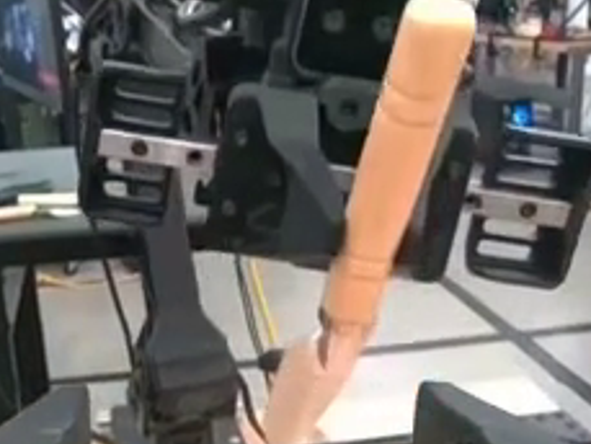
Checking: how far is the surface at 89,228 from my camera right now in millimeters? 1104
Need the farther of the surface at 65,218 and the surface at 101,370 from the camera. surface at 101,370
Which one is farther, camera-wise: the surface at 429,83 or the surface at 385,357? surface at 385,357
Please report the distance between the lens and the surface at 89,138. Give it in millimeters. 296
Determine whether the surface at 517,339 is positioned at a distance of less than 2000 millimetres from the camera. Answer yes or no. no
